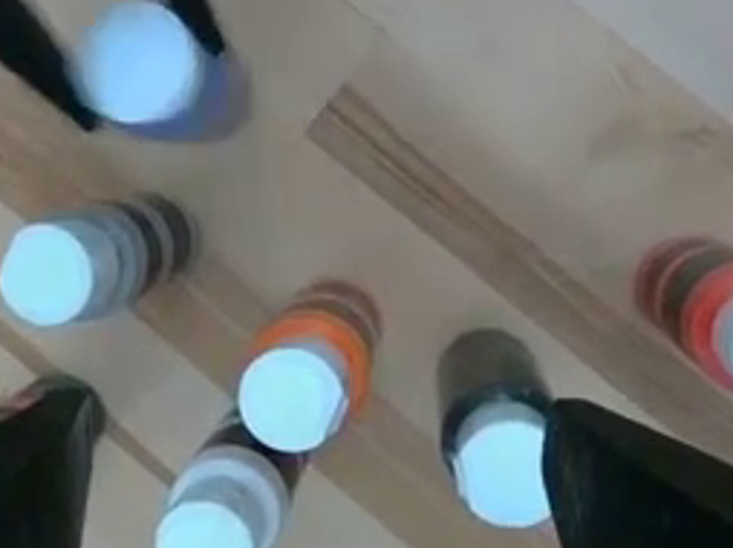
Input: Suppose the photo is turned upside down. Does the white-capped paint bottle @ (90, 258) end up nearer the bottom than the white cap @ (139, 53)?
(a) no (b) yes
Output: (a)
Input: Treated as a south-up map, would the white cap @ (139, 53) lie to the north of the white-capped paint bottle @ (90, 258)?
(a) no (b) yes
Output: (a)
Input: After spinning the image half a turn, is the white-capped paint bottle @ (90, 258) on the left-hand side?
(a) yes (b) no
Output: (b)
